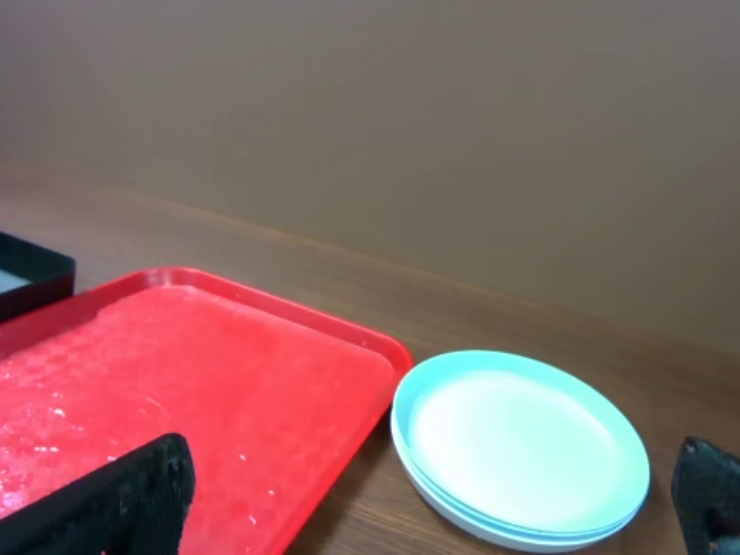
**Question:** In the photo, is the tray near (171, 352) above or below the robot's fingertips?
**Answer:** Above

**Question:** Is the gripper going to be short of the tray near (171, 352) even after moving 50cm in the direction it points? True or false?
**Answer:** False

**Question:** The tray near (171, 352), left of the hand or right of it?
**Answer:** left

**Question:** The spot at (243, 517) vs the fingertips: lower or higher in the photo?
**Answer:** Lower

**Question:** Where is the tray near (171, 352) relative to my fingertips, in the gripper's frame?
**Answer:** Left by 21.0cm, down by 14.9cm and forward by 26.2cm

